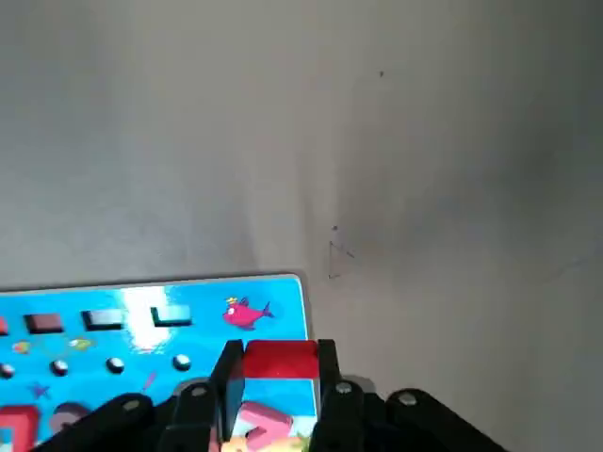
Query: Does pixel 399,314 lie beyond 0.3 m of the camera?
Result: no
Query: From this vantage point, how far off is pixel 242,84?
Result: roughly 18.9 cm
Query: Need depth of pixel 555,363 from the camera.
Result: roughly 21.8 cm
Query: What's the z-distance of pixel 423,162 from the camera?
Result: roughly 19.3 cm
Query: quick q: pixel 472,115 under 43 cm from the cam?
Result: yes
